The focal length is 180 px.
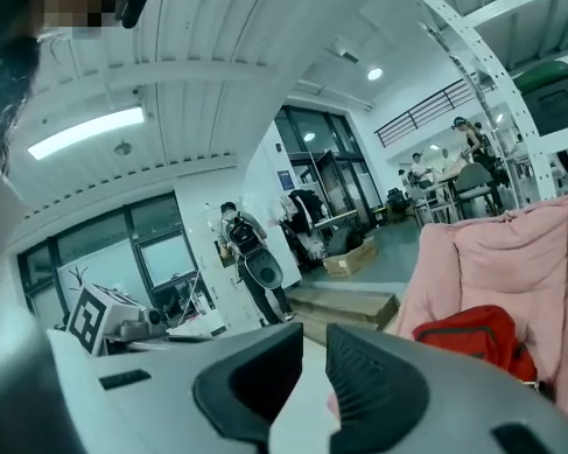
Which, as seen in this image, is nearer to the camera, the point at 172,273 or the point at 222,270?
the point at 222,270

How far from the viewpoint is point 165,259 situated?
2.778 metres

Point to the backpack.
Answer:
[475, 335]

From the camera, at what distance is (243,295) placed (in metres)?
2.472

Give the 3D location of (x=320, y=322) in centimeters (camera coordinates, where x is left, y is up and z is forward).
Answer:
(-34.8, -98.0, 162.3)

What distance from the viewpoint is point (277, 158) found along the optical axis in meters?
3.772

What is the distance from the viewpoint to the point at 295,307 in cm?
226.0

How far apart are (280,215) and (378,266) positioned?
1896mm

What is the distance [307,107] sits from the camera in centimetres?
477.5

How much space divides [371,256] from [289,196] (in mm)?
1938

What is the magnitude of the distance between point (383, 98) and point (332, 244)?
5.859m

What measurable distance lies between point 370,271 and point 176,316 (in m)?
3.052

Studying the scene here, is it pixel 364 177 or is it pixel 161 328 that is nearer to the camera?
pixel 161 328

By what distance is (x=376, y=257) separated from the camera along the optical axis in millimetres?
2286

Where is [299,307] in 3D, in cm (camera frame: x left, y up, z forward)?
(-18.1, -107.0, 219.7)

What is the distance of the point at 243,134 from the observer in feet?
8.705

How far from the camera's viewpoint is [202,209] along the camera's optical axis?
9.081ft

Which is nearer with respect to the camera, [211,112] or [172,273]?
[211,112]
